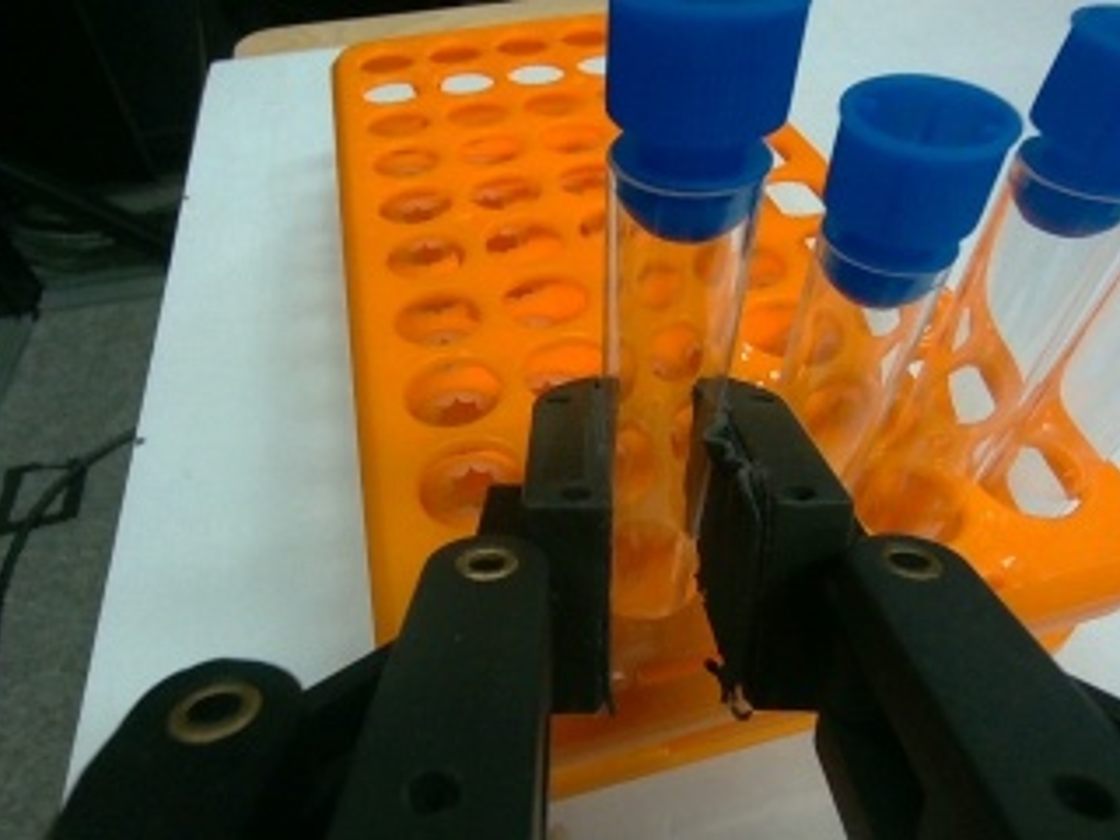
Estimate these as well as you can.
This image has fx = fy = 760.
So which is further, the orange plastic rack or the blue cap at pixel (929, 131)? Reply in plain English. The orange plastic rack sits farther back.
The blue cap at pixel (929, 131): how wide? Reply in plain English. I'd estimate 1.4 cm.
